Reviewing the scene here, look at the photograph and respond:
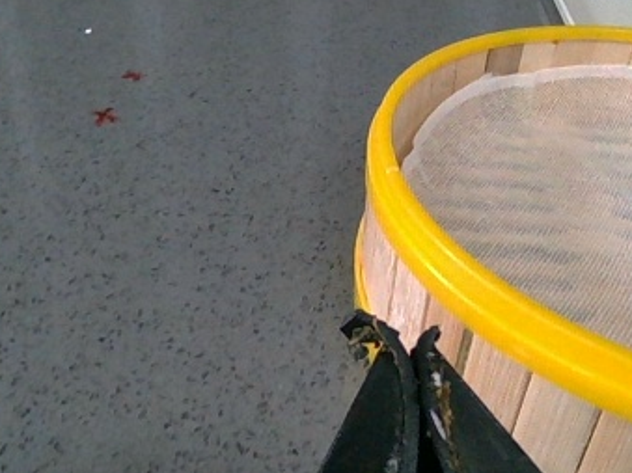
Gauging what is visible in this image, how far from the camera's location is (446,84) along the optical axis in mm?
291

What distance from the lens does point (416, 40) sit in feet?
1.557

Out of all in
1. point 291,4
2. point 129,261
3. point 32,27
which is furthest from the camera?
point 291,4

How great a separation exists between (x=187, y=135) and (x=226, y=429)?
17.9cm

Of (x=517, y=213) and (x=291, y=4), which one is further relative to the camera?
(x=291, y=4)

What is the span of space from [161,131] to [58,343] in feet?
0.477

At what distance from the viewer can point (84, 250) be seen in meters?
0.286

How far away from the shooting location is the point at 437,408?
8.4cm

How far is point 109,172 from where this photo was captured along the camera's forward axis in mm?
331

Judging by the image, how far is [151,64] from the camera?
42.4 centimetres

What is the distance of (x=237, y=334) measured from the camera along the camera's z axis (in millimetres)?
254

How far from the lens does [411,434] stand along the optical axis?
81 millimetres

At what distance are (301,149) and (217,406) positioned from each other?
158 mm

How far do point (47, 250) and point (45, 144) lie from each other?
0.083 metres

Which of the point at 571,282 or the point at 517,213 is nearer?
the point at 571,282

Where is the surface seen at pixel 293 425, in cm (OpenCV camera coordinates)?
(-0.7, 5.6, 22.4)

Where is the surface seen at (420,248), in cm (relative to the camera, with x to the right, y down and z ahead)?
(2.7, 0.3, 19.5)

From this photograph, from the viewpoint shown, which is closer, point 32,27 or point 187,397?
point 187,397

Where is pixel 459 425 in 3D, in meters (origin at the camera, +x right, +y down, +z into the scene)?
(0.016, 0.021, 0.081)

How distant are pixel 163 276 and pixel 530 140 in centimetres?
15.9

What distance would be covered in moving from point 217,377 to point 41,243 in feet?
0.326

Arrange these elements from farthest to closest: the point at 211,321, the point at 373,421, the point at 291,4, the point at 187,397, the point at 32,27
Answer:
the point at 291,4 → the point at 32,27 → the point at 211,321 → the point at 187,397 → the point at 373,421

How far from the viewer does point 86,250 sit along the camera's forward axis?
0.287 meters
